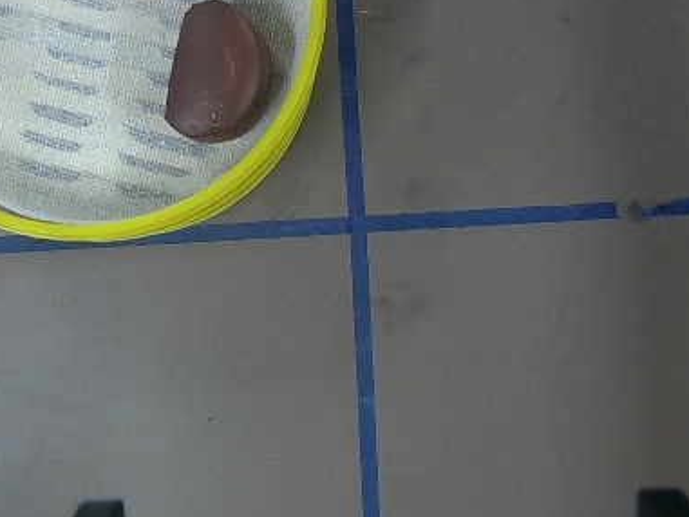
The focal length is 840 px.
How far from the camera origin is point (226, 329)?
1.617ft

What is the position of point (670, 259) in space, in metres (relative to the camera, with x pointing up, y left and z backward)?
(0.000, -0.194, -0.505)

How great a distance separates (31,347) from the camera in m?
0.487

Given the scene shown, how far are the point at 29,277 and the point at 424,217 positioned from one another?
0.766 feet

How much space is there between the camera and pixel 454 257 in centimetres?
49.8

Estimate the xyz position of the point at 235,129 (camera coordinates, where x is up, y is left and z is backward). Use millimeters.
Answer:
(61, 51, -388)

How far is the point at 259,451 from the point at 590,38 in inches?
12.30

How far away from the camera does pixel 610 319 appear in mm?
506

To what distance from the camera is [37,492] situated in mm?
494

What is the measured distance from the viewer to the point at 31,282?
0.485m

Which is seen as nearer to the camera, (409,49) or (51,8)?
(51,8)

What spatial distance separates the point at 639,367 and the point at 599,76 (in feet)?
0.574

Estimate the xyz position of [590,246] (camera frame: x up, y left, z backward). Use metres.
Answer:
(0.007, -0.146, -0.502)

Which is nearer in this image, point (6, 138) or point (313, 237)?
point (6, 138)

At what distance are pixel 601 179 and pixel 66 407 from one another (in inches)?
13.49

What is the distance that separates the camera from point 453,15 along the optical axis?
48.7 cm

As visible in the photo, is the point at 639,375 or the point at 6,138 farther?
the point at 639,375

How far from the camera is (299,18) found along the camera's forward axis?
1.284ft

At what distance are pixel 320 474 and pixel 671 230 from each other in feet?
0.832

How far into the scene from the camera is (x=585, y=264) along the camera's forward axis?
0.502 meters

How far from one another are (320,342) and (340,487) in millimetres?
86
